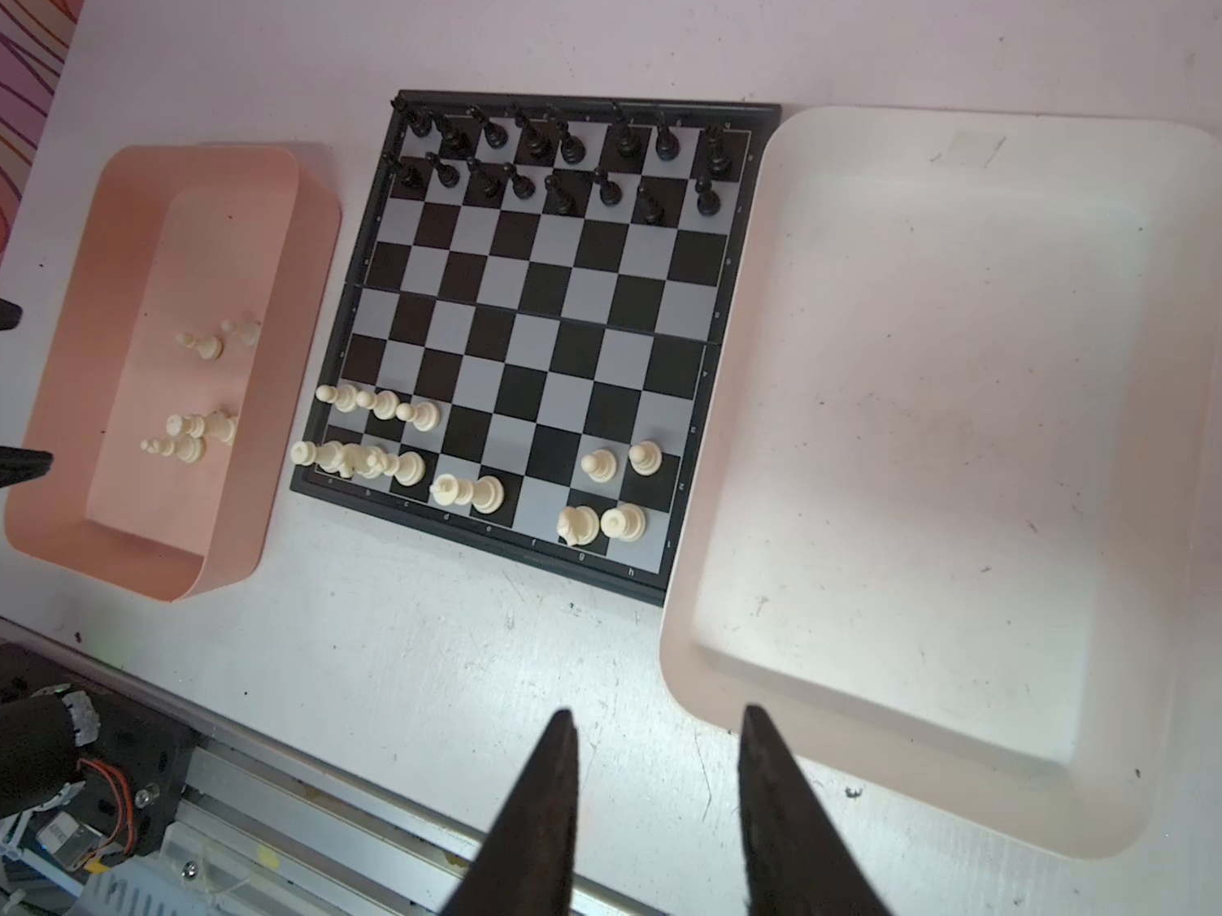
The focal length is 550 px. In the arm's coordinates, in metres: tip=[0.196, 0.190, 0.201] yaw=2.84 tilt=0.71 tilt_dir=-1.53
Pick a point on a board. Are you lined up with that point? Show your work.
Board: pixel (530, 318)
Going straight down, the gripper lands at: (748, 606)
Gap right in the picture ≈ -0.114 m
Gap up in the picture ≈ 0.145 m
Picture right, in the arm's axes = (cos(yaw), sin(yaw)) = (cos(2.84), sin(2.84)) = (-0.955, 0.297)
Picture up, in the arm's axes = (-sin(yaw), cos(yaw)) = (-0.297, -0.955)
Move = gap right · picture right + gap up · picture up = -0.114 · (-0.955, 0.297) + 0.145 · (-0.297, -0.955) = (0.066, -0.172) m
Goal = tip + move = (0.196, 0.190) + (0.066, -0.172) = (0.262, 0.018) m
Distance to move = √(0.066² + (-0.172)²) = 0.184 m
Lined up (within 0.02 m)? 0.184 ≥ 0.02, so no
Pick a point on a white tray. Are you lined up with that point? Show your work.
White tray: pixel (932, 565)
Going straight down, the gripper lands at: (748, 606)
Gap right in the picture ≈ 0.085 m
Gap up in the picture ≈ 0.019 m
Picture right, in the arm's axes = (cos(yaw), sin(yaw)) = (cos(2.84), sin(2.84)) = (-0.955, 0.297)
Picture up, in the arm's axes = (-sin(yaw), cos(yaw)) = (-0.297, -0.955)
Move = gap right · picture right + gap up · picture up = 0.085 · (-0.955, 0.297) + 0.019 · (-0.297, -0.955) = (-0.087, 0.007) m
Goal = tip + move = (0.196, 0.190) + (-0.087, 0.007) = (0.109, 0.197) m
Distance to move = √((-0.087)² + 0.007²) = 0.087 m
Lined up (within 0.02 m)? 0.087 ≥ 0.02, so no
